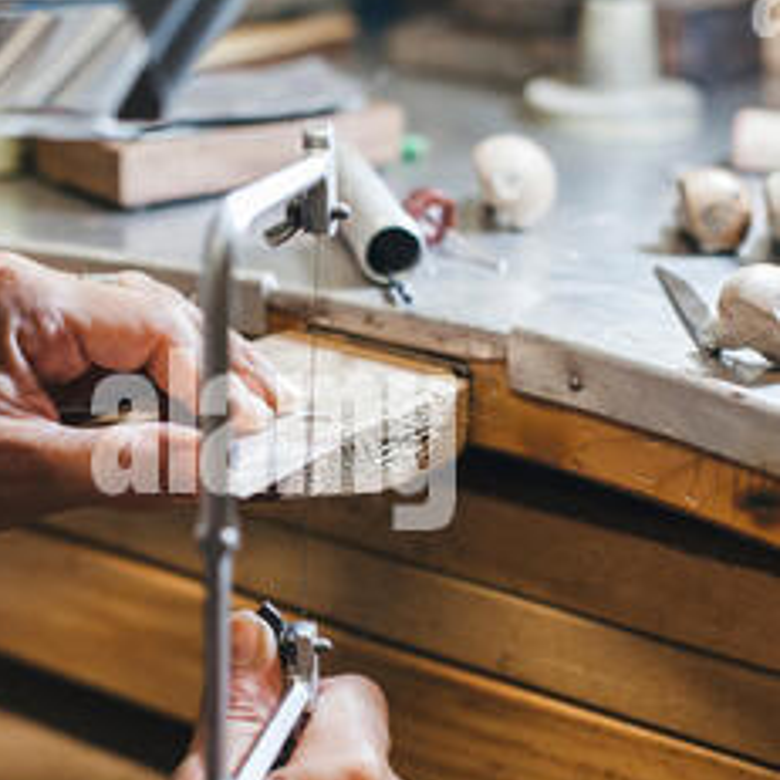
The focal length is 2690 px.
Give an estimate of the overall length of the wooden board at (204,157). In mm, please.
Around 156 millimeters

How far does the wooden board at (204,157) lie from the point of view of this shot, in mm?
Around 1140 millimeters

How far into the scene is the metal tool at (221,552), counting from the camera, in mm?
Around 705 millimeters

